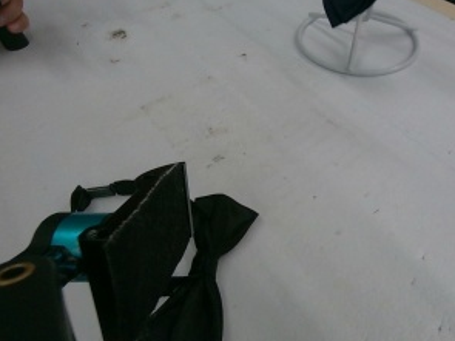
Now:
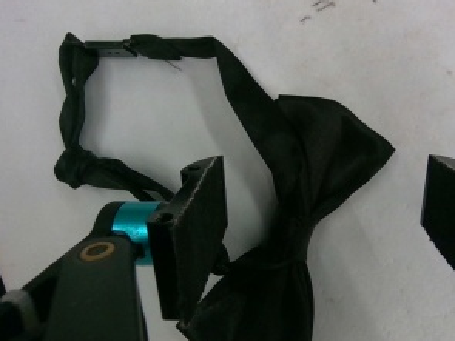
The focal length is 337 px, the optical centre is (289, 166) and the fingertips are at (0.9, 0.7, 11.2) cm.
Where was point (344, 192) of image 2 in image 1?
[233, 239]
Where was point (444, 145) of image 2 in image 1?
[288, 211]
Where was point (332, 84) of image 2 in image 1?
[225, 191]
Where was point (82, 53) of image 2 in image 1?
[84, 195]
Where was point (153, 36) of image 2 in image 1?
[126, 181]
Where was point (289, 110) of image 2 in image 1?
[200, 202]
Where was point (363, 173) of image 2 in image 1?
[241, 227]
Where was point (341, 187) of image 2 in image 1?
[231, 236]
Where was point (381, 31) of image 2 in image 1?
[248, 166]
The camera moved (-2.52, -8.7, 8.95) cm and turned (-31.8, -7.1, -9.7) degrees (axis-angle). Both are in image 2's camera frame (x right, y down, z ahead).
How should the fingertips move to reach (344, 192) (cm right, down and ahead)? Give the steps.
In image 1: (233, 239)
Lens distortion: small
Without the rotation = (233, 239) rotated by (31.8, 7.1, 9.7) degrees = (279, 40)
Shift in y = 40 - 192 = -152 px
Pixels from centre = 40 - 166 = -126 px
Depth = (focal length · move down - pixels from centre · move ahead) / shift = (337 · (-8.7) - (-126) · 8.95) / (-152) = (-2931.9 - (-1127.7)) / (-152) = -1804.2 / (-152) = 11.9 cm
Right of the camera = (x - centre x) · depth / focal length = (344 - 289) · 11.9 / 337 = 1.9 cm
Down from the camera = (y - centre y) · depth / focal length = (192 - 166) · 11.9 / 337 = 0.9 cm
From the fingertips = (right, down, depth) - fingertips = (1.9, 0.9, 11.9) - (0.9, 0.7, 11.2) = (1.0, 0.2, 0.7) cm
Between the fingers? yes
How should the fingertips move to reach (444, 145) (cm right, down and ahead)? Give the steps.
In image 1: (288, 211)
Lens distortion: small
Without the rotation = (288, 211) rotated by (31.8, 7.1, 9.7) degrees = (342, 18)
Shift in y = 18 - 145 = -127 px
Pixels from centre = 18 - 166 = -148 px
Depth = (focal length · move down - pixels from centre · move ahead) / shift = (337 · (-8.7) - (-148) · 8.95) / (-127) = (-2931.9 - (-1324.6)) / (-127) = -1607.3 / (-127) = 12.7 cm
Right of the camera = (x - centre x) · depth / focal length = (444 - 289) · 12.7 / 337 = 5.8 cm
Down from the camera = (y - centre y) · depth / focal length = (145 - 166) · 12.7 / 337 = -0.8 cm
From the fingertips = (right, down, depth) - fingertips = (5.8, -0.8, 12.7) - (0.9, 0.7, 11.2) = (4.9, -1.5, 1.5) cm
Between the fingers? no
